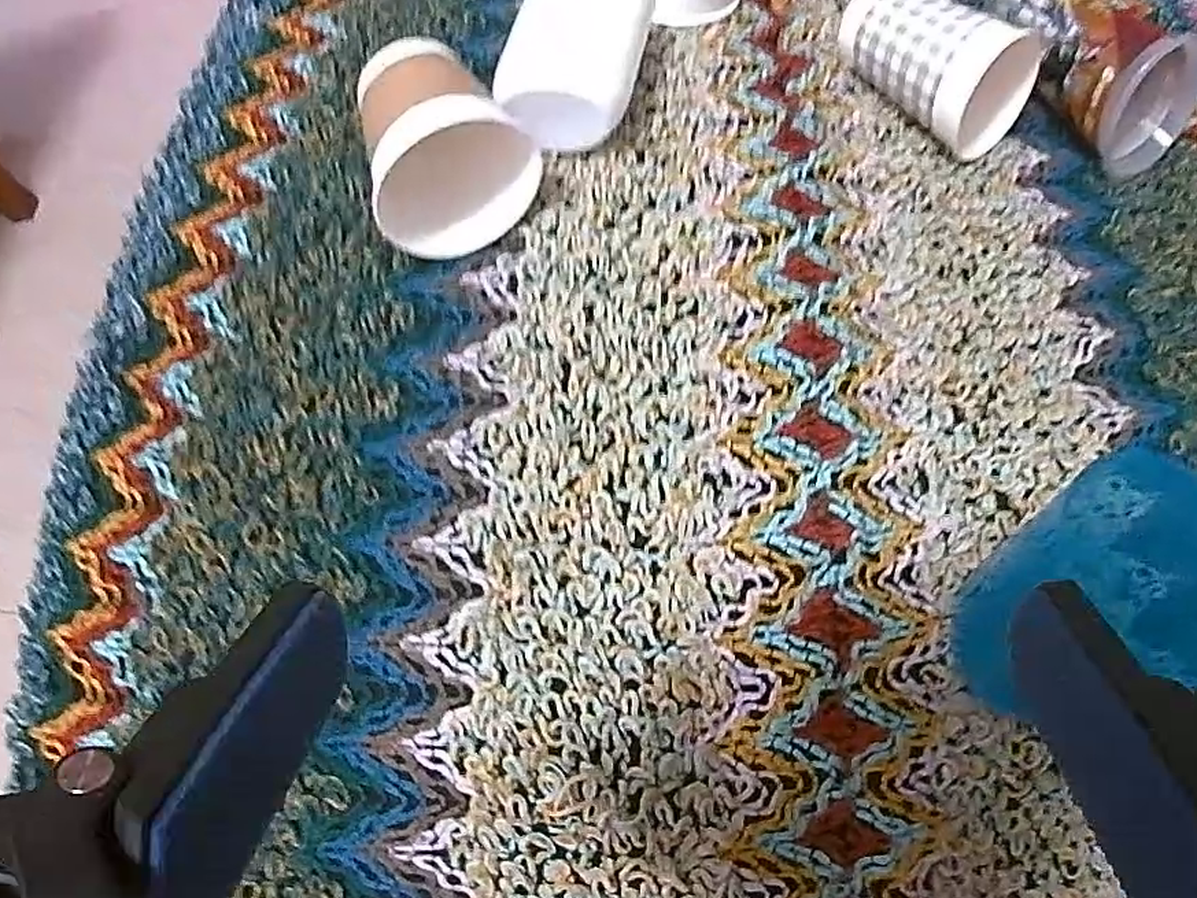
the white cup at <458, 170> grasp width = 63 millimeters.
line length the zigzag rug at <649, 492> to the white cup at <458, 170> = 150 millimeters.
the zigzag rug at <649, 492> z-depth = 303 millimeters.
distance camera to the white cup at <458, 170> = 330 millimeters.
